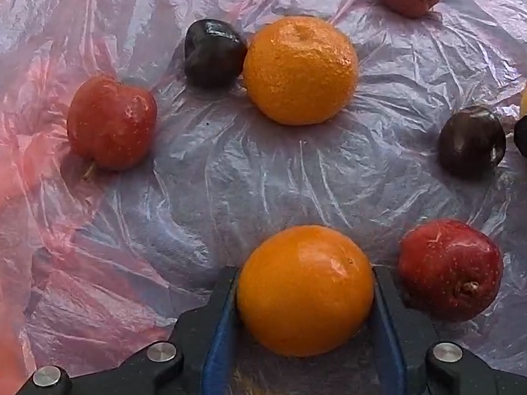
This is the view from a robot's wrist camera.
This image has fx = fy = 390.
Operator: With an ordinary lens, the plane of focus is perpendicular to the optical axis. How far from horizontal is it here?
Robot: ~23°.
